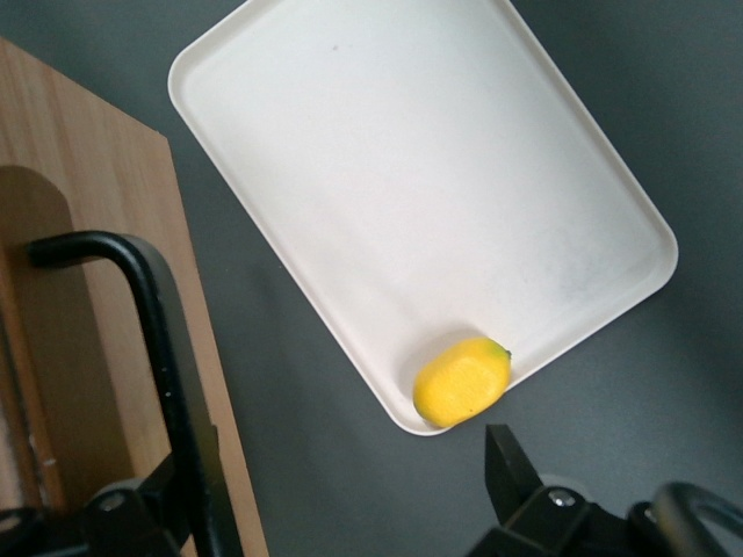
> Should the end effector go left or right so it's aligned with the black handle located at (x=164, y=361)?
From what I can see, left.
